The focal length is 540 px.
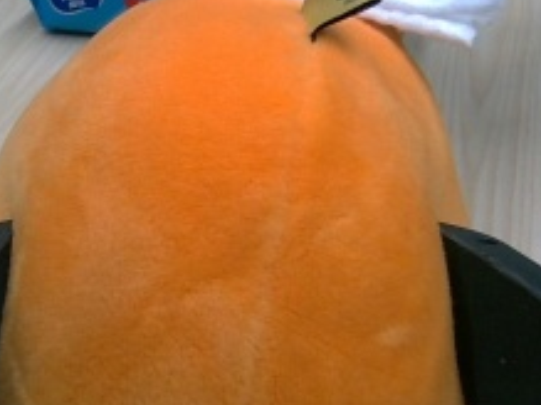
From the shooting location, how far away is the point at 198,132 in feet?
0.230

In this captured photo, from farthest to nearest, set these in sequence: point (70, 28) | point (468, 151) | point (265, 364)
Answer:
point (70, 28)
point (468, 151)
point (265, 364)

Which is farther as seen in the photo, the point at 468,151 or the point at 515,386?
the point at 468,151

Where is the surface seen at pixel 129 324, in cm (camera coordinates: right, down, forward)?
(-1.7, 1.5, 6.3)

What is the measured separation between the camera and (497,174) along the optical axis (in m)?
0.238

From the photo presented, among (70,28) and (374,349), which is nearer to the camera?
(374,349)

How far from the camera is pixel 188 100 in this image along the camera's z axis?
7.2 cm

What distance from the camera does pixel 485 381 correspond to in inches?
3.27

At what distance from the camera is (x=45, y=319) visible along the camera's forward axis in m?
0.067

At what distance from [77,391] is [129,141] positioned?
33mm

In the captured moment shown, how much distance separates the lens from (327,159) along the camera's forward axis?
7.3 cm

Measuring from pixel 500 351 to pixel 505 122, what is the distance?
203mm

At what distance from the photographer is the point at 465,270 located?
8.7cm

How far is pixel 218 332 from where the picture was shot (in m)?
0.062

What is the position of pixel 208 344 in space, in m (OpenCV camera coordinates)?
(-0.007, 0.017, 0.062)

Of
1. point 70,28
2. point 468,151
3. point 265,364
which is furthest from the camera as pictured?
point 70,28

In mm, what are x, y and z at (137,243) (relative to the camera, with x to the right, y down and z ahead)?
(-17, 5, 65)

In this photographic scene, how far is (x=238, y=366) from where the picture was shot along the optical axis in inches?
2.41

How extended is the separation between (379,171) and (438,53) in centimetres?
24.7

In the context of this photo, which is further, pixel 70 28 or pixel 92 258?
pixel 70 28

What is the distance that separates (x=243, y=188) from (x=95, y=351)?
0.090ft

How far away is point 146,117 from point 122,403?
3.7 centimetres
